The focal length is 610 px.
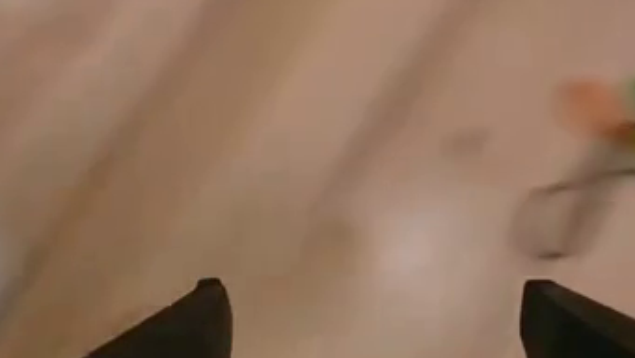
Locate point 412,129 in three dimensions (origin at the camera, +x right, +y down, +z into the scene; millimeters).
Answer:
(48, -25, 308)

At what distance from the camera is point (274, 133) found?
11.90 inches

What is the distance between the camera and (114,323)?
291 mm

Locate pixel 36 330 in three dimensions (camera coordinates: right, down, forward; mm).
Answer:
(-135, 73, 287)

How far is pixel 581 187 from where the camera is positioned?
1.027 ft

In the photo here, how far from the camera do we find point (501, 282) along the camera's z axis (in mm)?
307

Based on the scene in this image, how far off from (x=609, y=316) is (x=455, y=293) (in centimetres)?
22.2

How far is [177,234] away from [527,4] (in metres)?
0.215

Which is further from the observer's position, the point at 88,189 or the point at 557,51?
the point at 557,51

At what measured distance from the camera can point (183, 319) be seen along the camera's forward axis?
0.283 ft

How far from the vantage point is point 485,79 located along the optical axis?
31.2 cm

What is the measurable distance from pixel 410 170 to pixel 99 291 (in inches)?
6.47

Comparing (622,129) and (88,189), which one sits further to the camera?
(622,129)

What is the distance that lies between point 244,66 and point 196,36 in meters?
0.028

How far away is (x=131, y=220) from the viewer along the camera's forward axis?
0.294m

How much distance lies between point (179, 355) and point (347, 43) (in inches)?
9.84

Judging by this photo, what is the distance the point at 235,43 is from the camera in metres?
0.303

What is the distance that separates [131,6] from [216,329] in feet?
0.806

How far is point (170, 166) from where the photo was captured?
0.297 metres

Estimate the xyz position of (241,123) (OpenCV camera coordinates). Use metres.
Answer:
(-0.038, -0.027, 0.301)
